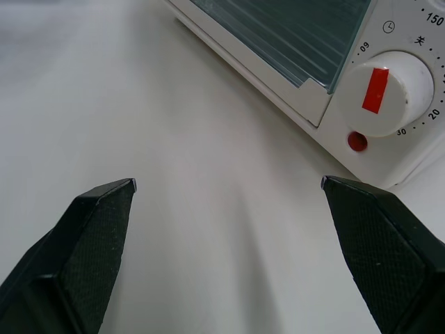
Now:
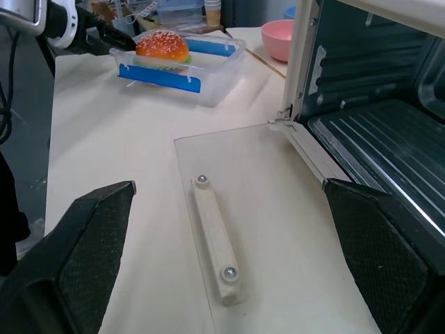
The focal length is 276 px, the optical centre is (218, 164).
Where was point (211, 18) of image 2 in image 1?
out of view
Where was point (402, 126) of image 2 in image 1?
out of view
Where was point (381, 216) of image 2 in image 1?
on the gripper
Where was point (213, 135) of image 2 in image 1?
[77, 30]
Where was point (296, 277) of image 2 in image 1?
[176, 135]
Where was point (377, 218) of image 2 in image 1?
on the gripper
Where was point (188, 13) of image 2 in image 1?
out of view
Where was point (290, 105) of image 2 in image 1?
out of view
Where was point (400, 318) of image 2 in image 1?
on the gripper
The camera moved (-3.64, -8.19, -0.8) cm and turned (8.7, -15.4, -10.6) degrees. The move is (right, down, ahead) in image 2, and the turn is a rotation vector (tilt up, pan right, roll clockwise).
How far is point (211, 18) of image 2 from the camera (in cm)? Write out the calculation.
Same point in image 1: out of view, so can't triangulate
Depth ≈ 99.8 cm
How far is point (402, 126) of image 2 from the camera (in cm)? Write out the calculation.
Same point in image 1: out of view, so can't triangulate
Depth ≈ 31.1 cm
